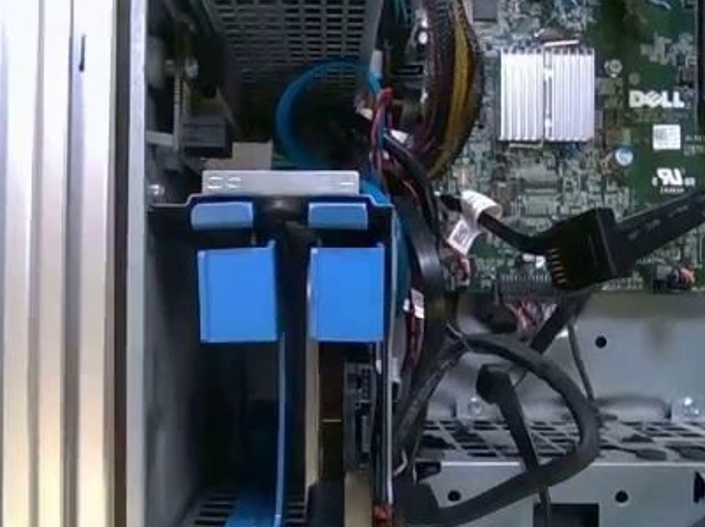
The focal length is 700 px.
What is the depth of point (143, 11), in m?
0.180
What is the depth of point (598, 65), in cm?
32.5
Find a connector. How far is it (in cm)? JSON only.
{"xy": [588, 250], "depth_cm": 13.0}
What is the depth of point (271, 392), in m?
0.337
